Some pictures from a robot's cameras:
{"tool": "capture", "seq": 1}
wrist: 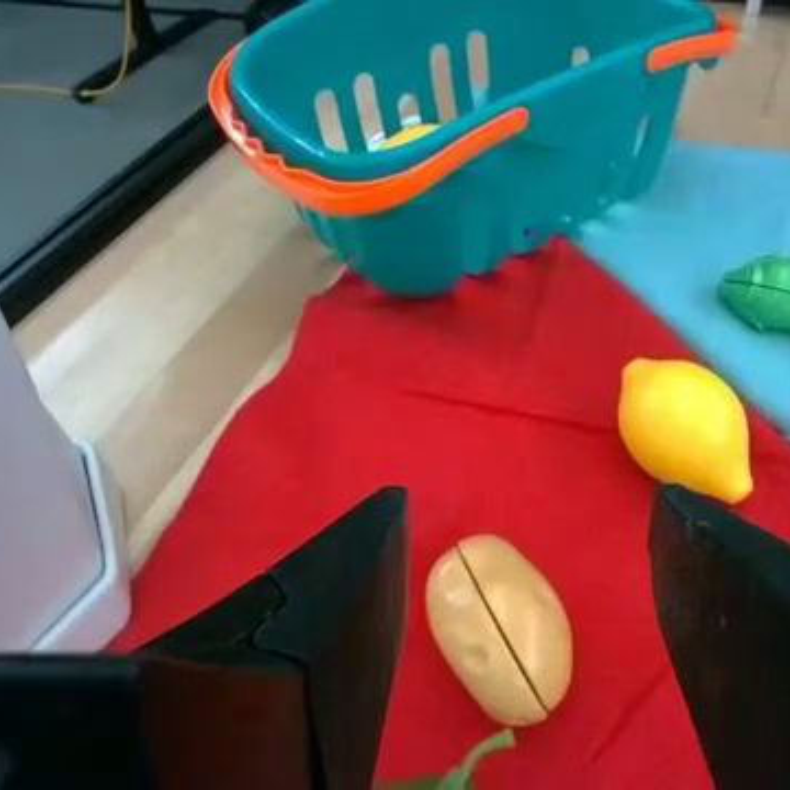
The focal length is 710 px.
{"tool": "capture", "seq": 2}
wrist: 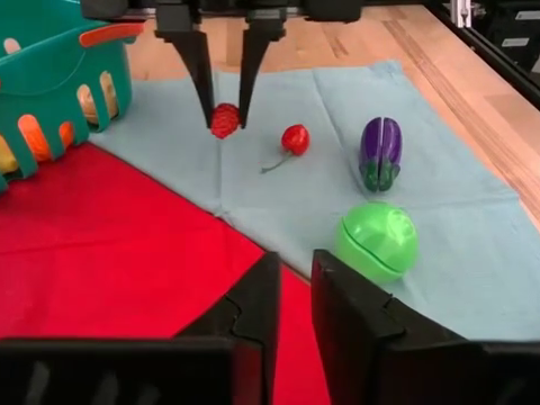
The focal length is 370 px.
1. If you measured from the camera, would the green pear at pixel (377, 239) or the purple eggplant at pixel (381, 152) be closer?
green pear
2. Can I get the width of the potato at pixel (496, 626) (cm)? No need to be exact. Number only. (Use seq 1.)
4
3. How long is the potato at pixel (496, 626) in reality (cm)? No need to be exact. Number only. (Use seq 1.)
5
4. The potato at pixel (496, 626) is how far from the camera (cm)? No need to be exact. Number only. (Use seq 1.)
20
